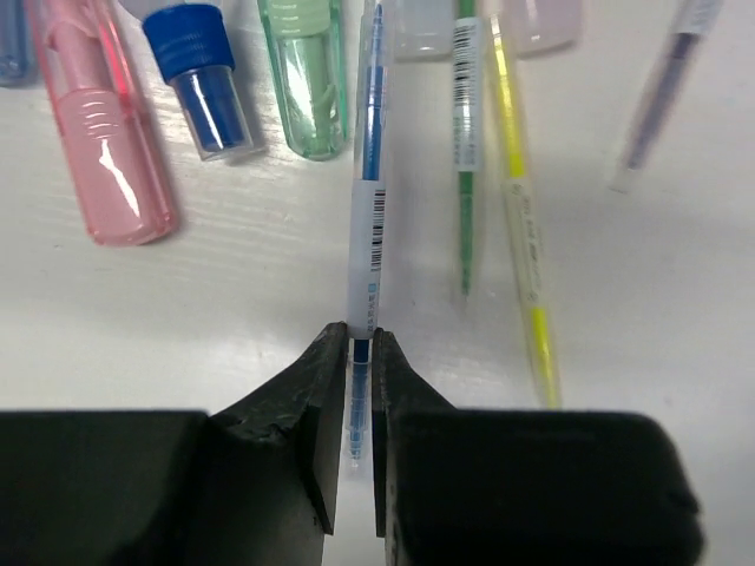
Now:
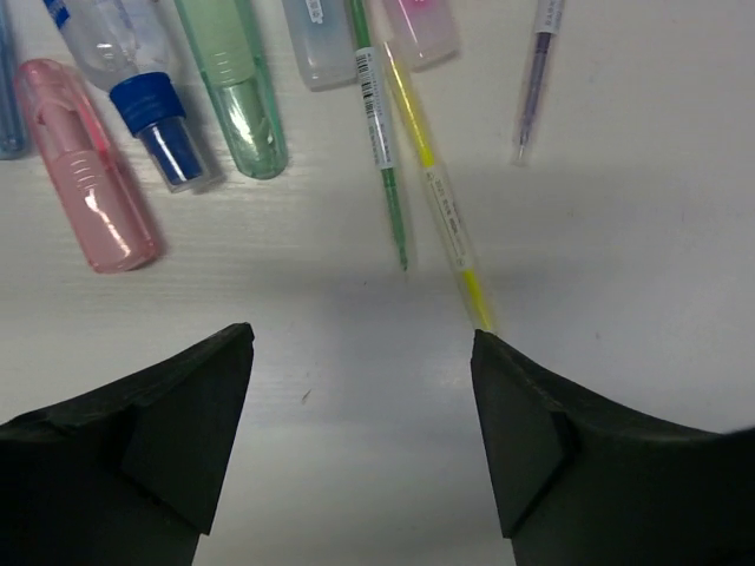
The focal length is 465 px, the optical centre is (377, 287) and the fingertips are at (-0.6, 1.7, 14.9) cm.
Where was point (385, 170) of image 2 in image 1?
[464, 173]
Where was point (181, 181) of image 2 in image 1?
[217, 147]
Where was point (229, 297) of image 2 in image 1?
[248, 295]
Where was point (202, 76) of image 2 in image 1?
[262, 20]
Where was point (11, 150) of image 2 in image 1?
[10, 75]
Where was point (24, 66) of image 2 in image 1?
out of view
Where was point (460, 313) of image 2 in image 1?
[519, 353]
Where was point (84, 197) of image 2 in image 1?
[94, 148]
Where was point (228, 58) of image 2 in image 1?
[297, 2]
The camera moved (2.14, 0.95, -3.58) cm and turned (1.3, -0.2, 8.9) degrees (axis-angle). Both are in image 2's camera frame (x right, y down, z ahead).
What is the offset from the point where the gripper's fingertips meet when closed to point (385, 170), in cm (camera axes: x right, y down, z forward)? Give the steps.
Same point in image 1: (464, 173)
Lens distortion: small
Corrected for the turn = (464, 173) rotated by (-1.3, 0.2, -8.9) degrees = (447, 172)
Shift in x = 447 - 385 = 62 px
Pixels from centre = 447 - 377 = 70 px
Depth = (focal length × move right - pixels from centre × move ahead) / shift = (465 × 2.14 - 70 × (-3.58)) / 62 = (995.1 - (-250.6)) / 62 = 1245.7 / 62 = 20.1 cm
Right of the camera = (x - centre x) × depth / focal length = (385 - 377) × 20.1 / 465 = 0.3 cm
Down from the camera = (y - centre y) × depth / focal length = (170 - 287) × 20.1 / 465 = -5.1 cm
From the fingertips = (right, down, depth) - fingertips = (0.3, -5.1, 20.1) - (-0.6, 1.7, 14.9) = (0.9, -6.8, 5.2) cm
Between the fingers? no
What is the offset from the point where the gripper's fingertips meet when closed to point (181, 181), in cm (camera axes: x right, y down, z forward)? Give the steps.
Same point in image 1: (217, 147)
Lens distortion: small
Corrected for the turn = (217, 147) rotated by (-1.3, 0.2, -8.9) degrees = (201, 185)
Shift in x = 201 - 181 = 20 px
Pixels from centre = 201 - 377 = -176 px
Depth = (focal length × move right - pixels from centre × move ahead) / shift = (465 × 2.14 - (-176) × (-3.58)) / 20 = (995.1 - 630.08) / 20 = 365.02 / 20 = 18.3 cm
Right of the camera = (x - centre x) × depth / focal length = (181 - 377) × 18.3 / 465 = -7.7 cm
Down from the camera = (y - centre y) × depth / focal length = (181 - 287) × 18.3 / 465 = -4.2 cm
From the fingertips = (right, down, depth) - fingertips = (-7.7, -4.2, 18.3) - (-0.6, 1.7, 14.9) = (-7.1, -5.9, 3.4) cm
Between the fingers? no
